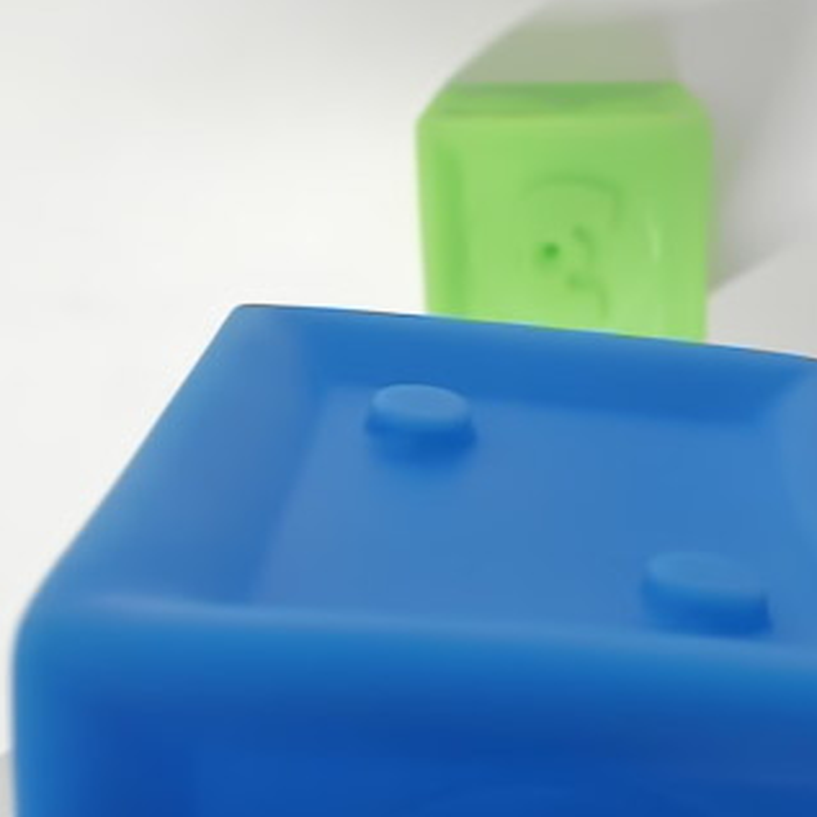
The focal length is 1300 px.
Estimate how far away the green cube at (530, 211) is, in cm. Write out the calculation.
Physical size ≈ 5.3 cm
Endpoints: (423, 211), (710, 211)
Apparent size = 710 − 423 = 287 px
Depth = focal length × physical size ÷ apparent size = 1300 × 5.3 ÷ 287 = 24.0 cm
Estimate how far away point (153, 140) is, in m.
0.290
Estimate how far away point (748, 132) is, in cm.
28.9
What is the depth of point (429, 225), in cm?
24.4
